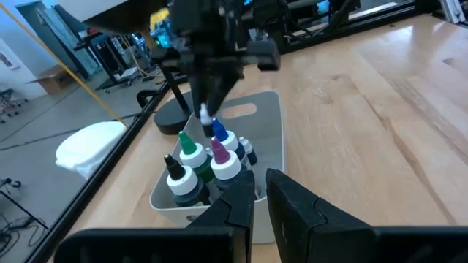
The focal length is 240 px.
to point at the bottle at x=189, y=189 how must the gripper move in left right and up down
Move 2.2 in left and 2.9 in down to align with the bottle at x=189, y=189.
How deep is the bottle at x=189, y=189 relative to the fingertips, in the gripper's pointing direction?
Roughly 4.0 in.
